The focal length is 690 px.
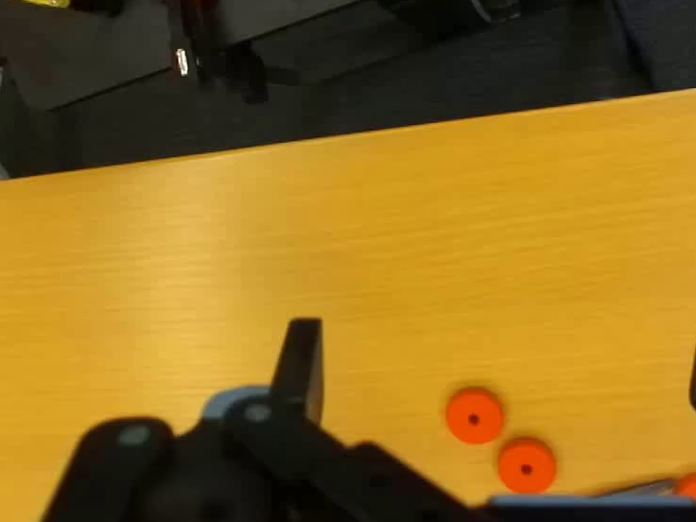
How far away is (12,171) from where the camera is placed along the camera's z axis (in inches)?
67.41

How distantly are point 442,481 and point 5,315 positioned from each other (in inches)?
13.79

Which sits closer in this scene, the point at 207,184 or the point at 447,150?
the point at 447,150

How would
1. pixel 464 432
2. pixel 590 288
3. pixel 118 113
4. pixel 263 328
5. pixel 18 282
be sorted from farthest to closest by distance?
pixel 118 113
pixel 18 282
pixel 263 328
pixel 464 432
pixel 590 288

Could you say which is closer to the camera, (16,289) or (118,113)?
(16,289)

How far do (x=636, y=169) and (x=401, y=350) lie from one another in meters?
0.19

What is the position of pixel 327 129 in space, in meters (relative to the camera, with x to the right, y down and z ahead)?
(-0.042, -0.281, 1.477)

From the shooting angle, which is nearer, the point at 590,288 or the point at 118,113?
the point at 590,288

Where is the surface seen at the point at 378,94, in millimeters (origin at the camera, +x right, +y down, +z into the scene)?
(65, -347, 1432)

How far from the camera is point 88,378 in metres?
0.54

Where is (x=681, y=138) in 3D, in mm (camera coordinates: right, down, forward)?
(189, -69, 384)

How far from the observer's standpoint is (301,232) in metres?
0.46

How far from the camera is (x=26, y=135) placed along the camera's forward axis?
1.69m

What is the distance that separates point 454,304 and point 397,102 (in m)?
1.04

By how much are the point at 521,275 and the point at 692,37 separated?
3.479 ft

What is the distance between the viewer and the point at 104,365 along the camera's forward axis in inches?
20.80

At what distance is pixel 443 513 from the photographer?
0.280ft

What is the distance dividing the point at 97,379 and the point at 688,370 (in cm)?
41.3

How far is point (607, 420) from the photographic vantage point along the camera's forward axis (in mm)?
437

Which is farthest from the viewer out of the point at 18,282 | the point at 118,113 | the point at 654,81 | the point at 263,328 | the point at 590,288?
the point at 118,113

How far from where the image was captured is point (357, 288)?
45.9 centimetres

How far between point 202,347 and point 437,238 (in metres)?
0.19

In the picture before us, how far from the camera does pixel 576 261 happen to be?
0.42m
